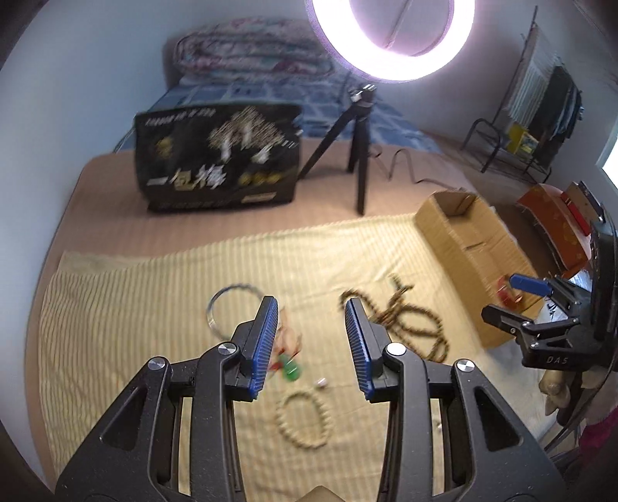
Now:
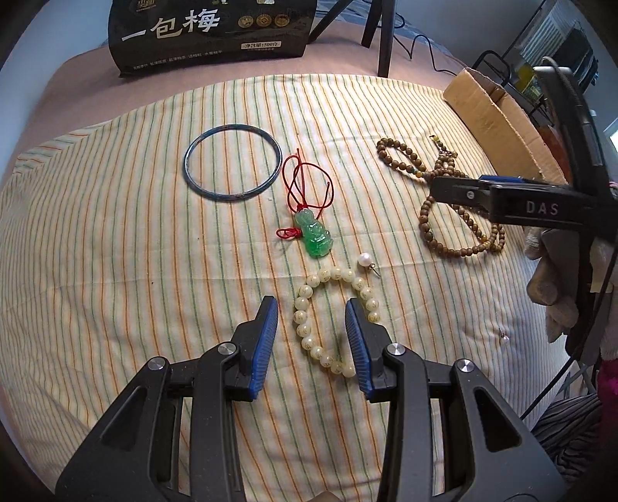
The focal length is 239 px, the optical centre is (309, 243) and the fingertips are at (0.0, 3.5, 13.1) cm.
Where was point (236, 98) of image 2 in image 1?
[241, 258]
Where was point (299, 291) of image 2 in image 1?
[278, 399]
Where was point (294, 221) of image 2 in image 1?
[277, 359]
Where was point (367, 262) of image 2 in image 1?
[322, 384]
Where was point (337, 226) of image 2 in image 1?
[304, 362]
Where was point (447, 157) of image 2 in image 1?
[401, 294]
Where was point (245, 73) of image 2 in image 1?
[247, 226]
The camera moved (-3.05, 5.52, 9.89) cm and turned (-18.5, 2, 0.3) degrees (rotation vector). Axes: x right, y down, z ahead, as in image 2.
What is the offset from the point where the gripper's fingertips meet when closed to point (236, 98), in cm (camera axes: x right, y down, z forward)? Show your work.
Match in image 1: (241, 258)
Lens distortion: too large to triangulate
Depth by eye ≈ 17.5 cm
Right of the camera ≈ -6.4 cm
Down from the camera ≈ -12.8 cm
Offset = (right, down, depth) − fingertips = (-6.4, -12.8, 17.5) − (0.0, 3.5, 13.1) = (-6.4, -16.3, 4.4) cm
Would the fingertips close on that exact spot? no
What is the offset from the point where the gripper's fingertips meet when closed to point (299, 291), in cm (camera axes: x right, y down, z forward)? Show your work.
Match in image 1: (278, 399)
Lens distortion: too large to triangulate
Depth by eye ≈ 13.2 cm
Right of the camera = (x − centre x) × depth / focal length = (299 − 309) × 13.2 / 239 = -0.6 cm
Down from the camera = (y − centre y) × depth / focal length = (291 − 243) × 13.2 / 239 = 2.7 cm
Offset = (right, down, depth) − fingertips = (-0.6, 2.7, 13.2) − (0.0, 3.5, 13.1) = (-0.6, -0.8, 0.1) cm
Would the fingertips close on that exact spot? yes
